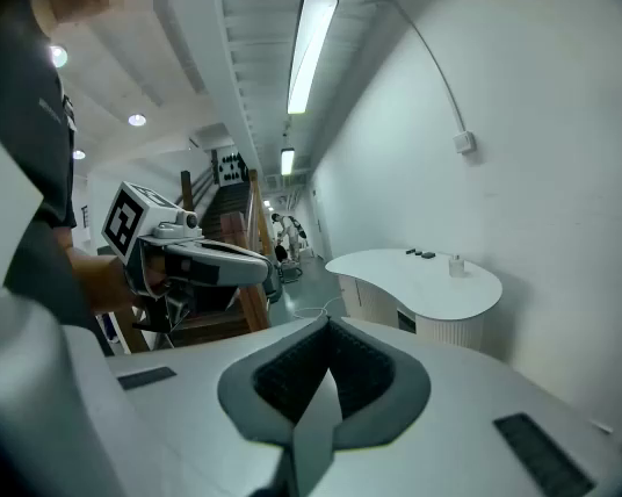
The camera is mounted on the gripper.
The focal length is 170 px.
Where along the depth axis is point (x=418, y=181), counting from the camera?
around 0.963 meters

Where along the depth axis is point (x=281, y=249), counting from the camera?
around 4.303 meters

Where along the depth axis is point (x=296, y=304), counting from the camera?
around 2.612 meters

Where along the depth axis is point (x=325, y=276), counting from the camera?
around 3.459 meters

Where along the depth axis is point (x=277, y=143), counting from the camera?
around 2.759 meters

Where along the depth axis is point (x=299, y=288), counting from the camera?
around 3.183 meters

